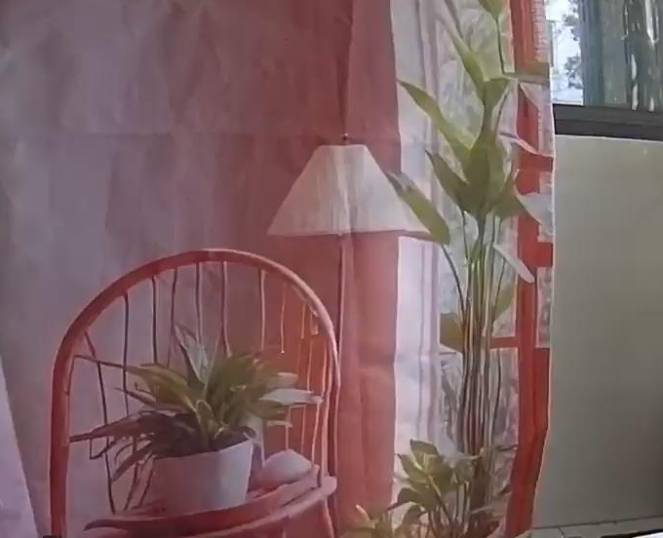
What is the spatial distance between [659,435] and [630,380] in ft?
0.571

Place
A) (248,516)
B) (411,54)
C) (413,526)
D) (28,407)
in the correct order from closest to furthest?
(28,407)
(248,516)
(411,54)
(413,526)

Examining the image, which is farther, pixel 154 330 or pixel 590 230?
pixel 590 230

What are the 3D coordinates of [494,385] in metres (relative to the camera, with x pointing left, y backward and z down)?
(-0.282, -1.225, 0.196)

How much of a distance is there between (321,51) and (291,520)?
0.649m

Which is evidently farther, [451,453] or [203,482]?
[451,453]

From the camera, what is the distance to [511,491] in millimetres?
1280

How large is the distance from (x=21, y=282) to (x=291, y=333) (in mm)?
365

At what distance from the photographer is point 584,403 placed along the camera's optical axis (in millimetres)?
1686

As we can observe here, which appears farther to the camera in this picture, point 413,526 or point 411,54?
point 413,526

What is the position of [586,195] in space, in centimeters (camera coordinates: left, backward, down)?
(-60.3, -166.0, -18.6)

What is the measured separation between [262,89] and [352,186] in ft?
0.620

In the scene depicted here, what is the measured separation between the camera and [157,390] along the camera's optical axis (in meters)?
0.853

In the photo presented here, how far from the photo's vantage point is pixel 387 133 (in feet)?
3.379

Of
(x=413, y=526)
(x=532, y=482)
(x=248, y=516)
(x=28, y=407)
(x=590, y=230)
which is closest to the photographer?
(x=28, y=407)

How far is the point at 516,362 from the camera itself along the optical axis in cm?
124.9

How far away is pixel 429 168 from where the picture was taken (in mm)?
1090

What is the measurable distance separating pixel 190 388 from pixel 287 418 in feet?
0.519

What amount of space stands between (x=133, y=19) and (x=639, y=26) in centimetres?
145.7

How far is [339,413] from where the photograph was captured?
1037 mm

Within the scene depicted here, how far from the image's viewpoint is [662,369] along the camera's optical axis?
1.689m

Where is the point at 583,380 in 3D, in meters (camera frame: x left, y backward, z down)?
(-0.613, -1.684, 0.258)

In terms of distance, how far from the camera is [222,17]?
0.860 meters
